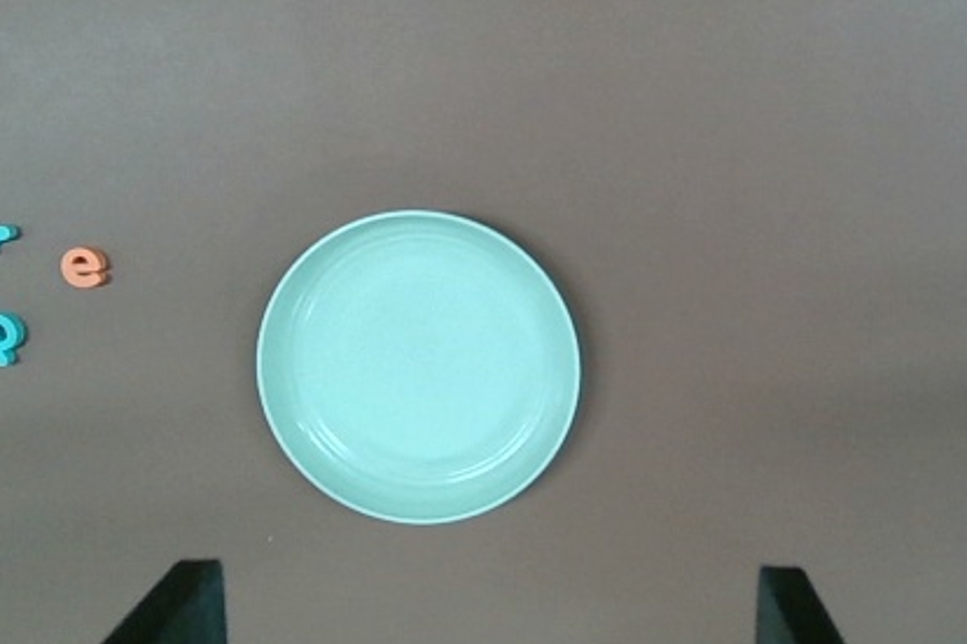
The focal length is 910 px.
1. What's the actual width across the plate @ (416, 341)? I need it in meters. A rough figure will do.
approximately 0.20m
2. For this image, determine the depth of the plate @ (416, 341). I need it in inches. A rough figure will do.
approximately 23in
